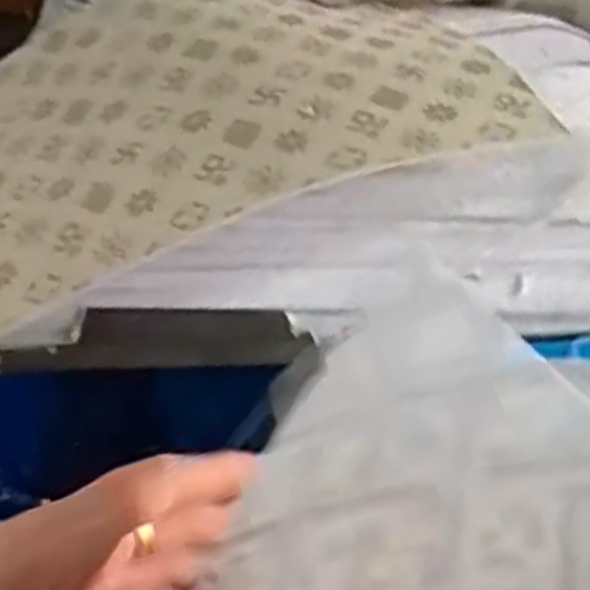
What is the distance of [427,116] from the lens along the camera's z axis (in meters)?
0.522

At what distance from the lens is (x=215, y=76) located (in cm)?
54.9

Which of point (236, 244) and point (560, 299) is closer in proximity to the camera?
point (236, 244)

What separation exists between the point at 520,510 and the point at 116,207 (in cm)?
35.5

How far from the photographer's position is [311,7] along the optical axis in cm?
63.8

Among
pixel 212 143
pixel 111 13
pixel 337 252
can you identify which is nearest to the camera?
pixel 212 143

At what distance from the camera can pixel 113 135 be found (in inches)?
21.49

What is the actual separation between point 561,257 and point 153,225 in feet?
0.921

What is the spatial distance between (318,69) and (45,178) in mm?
183

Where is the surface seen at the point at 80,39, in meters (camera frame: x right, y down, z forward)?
(-0.151, -0.180, 0.620)

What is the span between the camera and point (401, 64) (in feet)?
1.832

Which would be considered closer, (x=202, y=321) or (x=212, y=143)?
(x=212, y=143)

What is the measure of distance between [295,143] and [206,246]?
8.5 centimetres

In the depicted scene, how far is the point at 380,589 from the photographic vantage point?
0.231 m

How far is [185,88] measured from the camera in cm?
54.3

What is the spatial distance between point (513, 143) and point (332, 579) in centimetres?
33.9

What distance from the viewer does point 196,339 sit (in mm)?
593

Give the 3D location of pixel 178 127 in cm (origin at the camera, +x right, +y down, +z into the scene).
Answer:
(-7.0, -10.1, 53.2)

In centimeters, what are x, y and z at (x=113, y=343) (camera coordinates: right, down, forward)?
(-11.9, 3.2, 58.3)

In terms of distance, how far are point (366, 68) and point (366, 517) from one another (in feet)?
1.216

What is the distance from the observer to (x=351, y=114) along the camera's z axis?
51.9cm

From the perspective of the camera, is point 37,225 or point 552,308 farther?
point 552,308

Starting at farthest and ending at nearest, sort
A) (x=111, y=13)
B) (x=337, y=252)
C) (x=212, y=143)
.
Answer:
(x=111, y=13) > (x=337, y=252) > (x=212, y=143)
